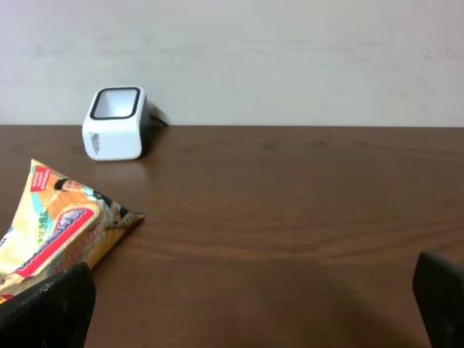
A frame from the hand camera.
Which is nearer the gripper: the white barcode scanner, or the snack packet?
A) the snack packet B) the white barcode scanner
A
